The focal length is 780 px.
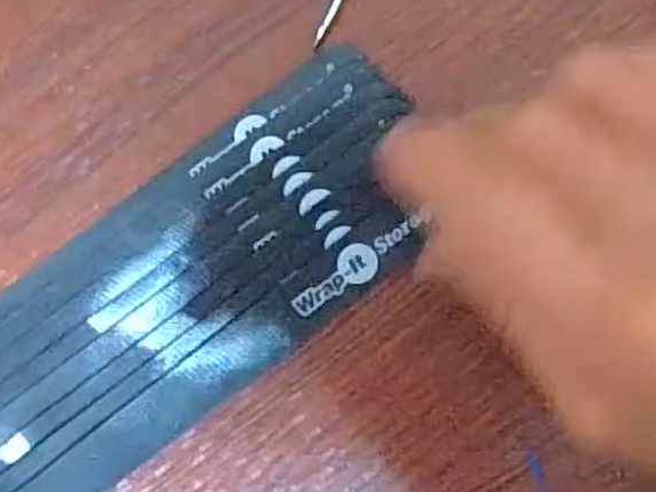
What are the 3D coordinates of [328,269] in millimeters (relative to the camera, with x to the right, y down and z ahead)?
(0, 7, 247)

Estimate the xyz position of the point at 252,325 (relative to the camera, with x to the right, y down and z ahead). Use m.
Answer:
(-0.024, 0.025, 0.252)

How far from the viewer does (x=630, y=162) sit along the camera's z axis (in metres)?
0.163

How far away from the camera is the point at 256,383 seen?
0.253 metres

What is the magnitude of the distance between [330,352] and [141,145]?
92 millimetres

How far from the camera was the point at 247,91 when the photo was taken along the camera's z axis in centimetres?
25.5

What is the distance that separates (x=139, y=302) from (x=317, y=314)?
5.8 centimetres

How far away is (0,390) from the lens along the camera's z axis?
25.3 centimetres

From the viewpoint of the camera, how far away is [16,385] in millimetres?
253

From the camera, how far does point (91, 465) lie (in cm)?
25.3

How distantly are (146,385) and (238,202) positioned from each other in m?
0.066

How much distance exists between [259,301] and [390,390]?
51mm

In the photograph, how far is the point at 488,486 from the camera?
25.0cm

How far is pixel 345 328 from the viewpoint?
0.251m

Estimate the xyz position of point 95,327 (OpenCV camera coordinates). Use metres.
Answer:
(-0.075, 0.026, 0.251)

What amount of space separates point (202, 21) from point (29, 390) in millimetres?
133

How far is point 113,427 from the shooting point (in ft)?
0.828

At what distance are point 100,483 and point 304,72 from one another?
0.487 feet
